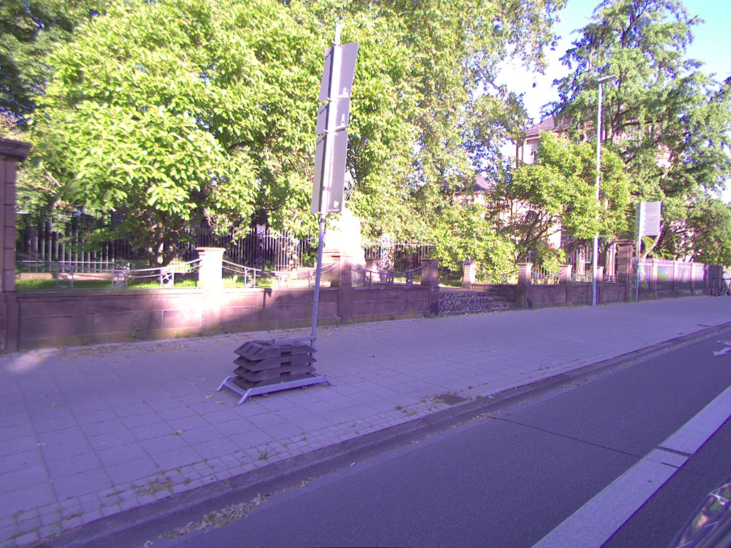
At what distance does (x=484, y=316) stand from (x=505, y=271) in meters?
6.57

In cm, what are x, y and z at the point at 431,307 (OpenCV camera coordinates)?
(172, 83, 1177)

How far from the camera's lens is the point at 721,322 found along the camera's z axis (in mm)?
13380

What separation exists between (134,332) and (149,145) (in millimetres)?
2893

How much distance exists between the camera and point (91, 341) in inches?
263

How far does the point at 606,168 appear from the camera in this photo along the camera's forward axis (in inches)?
729

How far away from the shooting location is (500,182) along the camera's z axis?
2052 cm

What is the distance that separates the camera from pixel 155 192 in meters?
5.86

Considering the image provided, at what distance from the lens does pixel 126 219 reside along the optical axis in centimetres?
936

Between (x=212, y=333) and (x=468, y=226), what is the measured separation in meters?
14.3

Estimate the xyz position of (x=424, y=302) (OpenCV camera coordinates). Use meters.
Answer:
(1.51, 0.71, 11.64)

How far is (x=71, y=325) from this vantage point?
21.4 feet

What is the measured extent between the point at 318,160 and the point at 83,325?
4286mm

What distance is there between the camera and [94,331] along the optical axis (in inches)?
264

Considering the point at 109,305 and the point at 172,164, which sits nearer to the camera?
the point at 172,164

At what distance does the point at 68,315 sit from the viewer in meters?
6.48

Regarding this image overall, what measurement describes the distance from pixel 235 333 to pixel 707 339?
10.4 metres

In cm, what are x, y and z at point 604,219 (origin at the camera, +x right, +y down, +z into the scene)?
(984, -215, 1882)

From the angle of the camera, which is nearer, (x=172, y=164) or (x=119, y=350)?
(x=172, y=164)

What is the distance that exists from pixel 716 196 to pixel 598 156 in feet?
49.9

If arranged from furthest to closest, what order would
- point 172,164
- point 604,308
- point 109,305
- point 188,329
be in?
point 604,308, point 188,329, point 109,305, point 172,164

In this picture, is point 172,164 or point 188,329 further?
point 188,329

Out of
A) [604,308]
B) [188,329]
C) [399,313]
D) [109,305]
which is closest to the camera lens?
[109,305]
